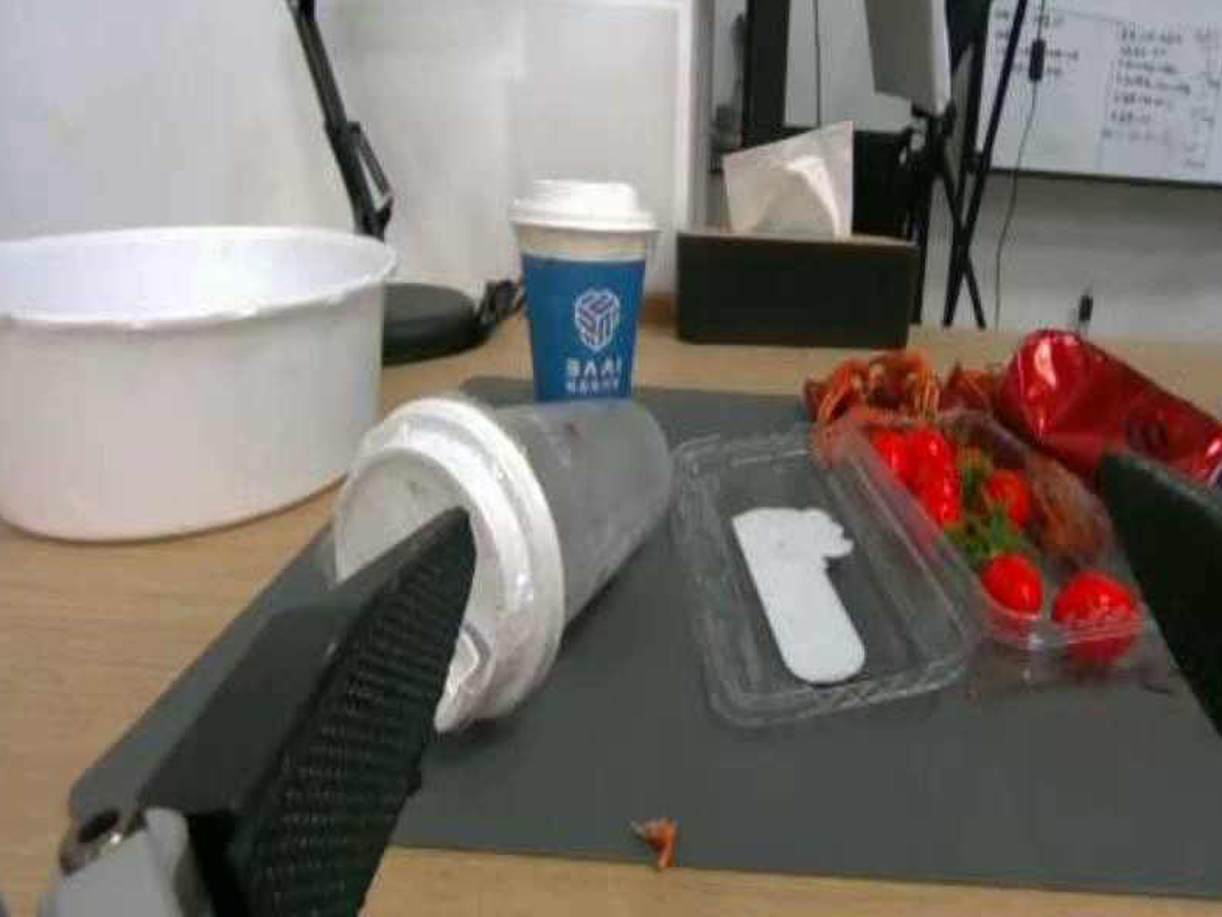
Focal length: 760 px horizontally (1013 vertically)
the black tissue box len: 22.3 centimetres
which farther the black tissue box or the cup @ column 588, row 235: the black tissue box
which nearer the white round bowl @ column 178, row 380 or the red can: the white round bowl
